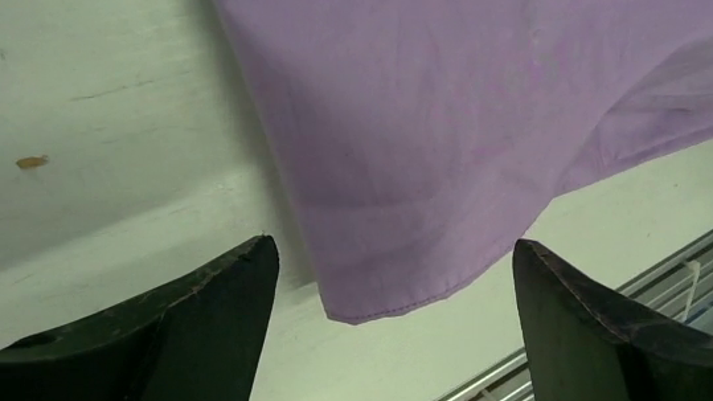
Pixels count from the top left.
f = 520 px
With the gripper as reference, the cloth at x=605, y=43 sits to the right.
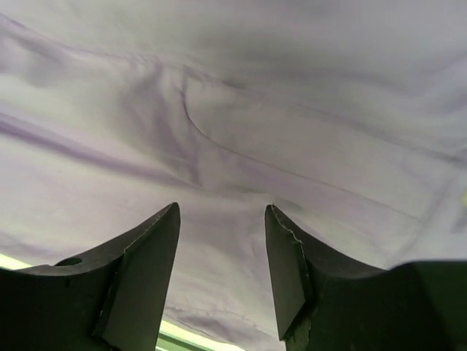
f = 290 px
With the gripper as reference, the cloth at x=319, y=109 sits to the right.
